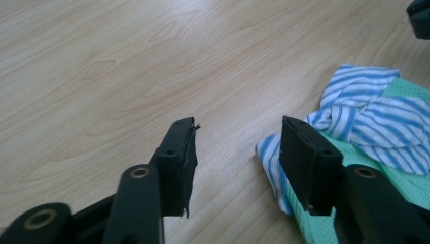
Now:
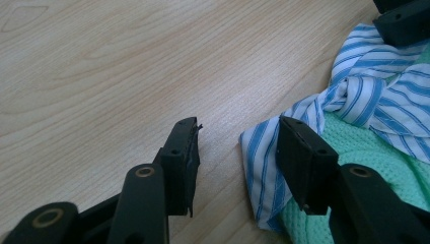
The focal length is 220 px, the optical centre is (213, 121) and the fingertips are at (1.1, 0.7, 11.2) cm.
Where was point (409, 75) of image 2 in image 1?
[374, 105]
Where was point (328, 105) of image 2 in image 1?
[317, 123]
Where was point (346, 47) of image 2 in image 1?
[332, 83]
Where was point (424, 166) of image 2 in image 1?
[391, 170]
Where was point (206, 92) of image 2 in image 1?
[229, 118]
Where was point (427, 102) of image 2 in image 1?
[388, 123]
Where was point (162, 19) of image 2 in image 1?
[195, 67]
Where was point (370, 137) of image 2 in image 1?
[351, 149]
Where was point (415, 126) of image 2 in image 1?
[381, 139]
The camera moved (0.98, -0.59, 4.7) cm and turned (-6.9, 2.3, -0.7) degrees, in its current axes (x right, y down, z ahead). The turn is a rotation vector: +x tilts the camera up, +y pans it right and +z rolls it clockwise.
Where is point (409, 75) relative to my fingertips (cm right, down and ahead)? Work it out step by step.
In image 1: (374, 105)
Lens distortion: small
Without the rotation = (374, 105) rotated by (6.9, -2.3, 0.7) degrees = (363, 81)
Shift in x = 363 − 409 = -46 px
Pixels from centre = 363 − 213 = 150 px
Depth = (focal length × move right − pixels from centre × move ahead) ÷ shift = (220 × 0.98 − 150 × 4.7) ÷ (-46) = (215.6 − 705) ÷ (-46) = -489.4 ÷ (-46) = 10.6 cm
Right of the camera = (x − centre x) × depth ÷ focal length = (409 − 213) × 10.6 ÷ 220 = 9.4 cm
Down from the camera = (y − centre y) × depth ÷ focal length = (75 − 121) × 10.6 ÷ 220 = -2.2 cm
From the fingertips = (right, down, depth) − fingertips = (9.4, -2.2, 10.6) − (1.1, 0.7, 11.2) = (8.3, -2.9, -0.6) cm
Between the fingers? no
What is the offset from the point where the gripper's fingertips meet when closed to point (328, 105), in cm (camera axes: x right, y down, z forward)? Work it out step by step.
In image 1: (317, 123)
Lens distortion: small
Without the rotation = (317, 123) rotated by (6.9, -2.3, 0.7) degrees = (307, 98)
Shift in x = 307 − 328 = -21 px
Pixels from centre = 307 − 213 = 94 px
Depth = (focal length × move right − pixels from centre × move ahead) ÷ shift = (220 × 0.98 − 94 × 4.7) ÷ (-21) = (215.6 − 441.8) ÷ (-21) = -226.2 ÷ (-21) = 10.8 cm
Right of the camera = (x − centre x) × depth ÷ focal length = (328 − 213) × 10.8 ÷ 220 = 5.6 cm
Down from the camera = (y − centre y) × depth ÷ focal length = (105 − 121) × 10.8 ÷ 220 = -0.8 cm
From the fingertips = (right, down, depth) − fingertips = (5.6, -0.8, 10.8) − (1.1, 0.7, 11.2) = (4.5, -1.5, -0.4) cm
Between the fingers? maybe
